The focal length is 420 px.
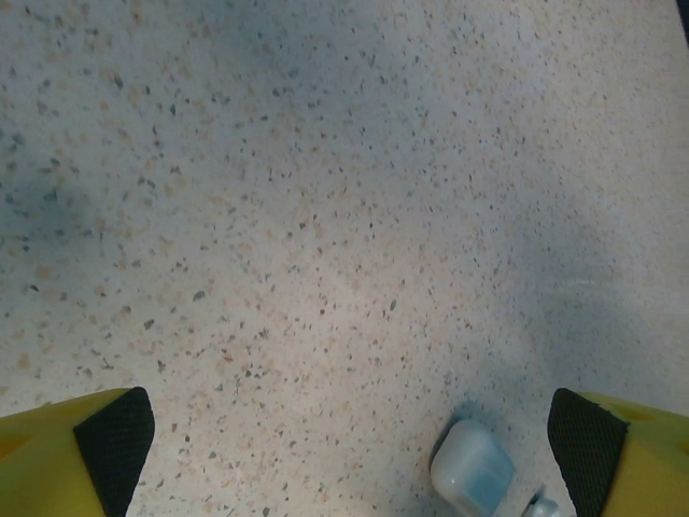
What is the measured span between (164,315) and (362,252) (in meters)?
0.088

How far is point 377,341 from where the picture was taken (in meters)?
0.202

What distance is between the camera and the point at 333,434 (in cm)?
19.1

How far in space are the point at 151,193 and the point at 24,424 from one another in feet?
0.274

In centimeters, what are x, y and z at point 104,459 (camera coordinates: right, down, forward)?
(-4.6, 3.9, 7.9)

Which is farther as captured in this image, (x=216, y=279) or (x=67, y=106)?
(x=216, y=279)

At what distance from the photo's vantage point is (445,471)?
0.218 m

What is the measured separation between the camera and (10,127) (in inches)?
4.53

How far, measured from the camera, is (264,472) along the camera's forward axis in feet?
0.562

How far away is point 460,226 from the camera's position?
0.762ft

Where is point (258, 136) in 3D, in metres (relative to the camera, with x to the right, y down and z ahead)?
(-0.032, -0.046, 0.159)

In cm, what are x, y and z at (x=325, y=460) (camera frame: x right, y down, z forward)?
(-0.9, 9.2, 18.9)

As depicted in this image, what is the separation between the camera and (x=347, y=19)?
0.582ft

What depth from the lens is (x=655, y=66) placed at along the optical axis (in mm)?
375

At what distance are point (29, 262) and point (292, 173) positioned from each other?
9.2cm

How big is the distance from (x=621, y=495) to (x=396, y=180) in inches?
6.05

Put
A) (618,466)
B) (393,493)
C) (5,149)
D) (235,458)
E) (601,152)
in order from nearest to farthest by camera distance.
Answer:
(618,466) → (5,149) → (235,458) → (393,493) → (601,152)

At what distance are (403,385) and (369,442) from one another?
32 mm

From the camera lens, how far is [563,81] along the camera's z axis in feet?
0.936

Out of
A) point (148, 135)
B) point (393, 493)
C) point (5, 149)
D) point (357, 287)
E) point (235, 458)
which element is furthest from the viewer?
point (393, 493)

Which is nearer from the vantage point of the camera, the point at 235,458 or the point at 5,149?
the point at 5,149

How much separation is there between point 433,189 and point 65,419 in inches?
7.24

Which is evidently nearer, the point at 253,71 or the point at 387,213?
the point at 253,71
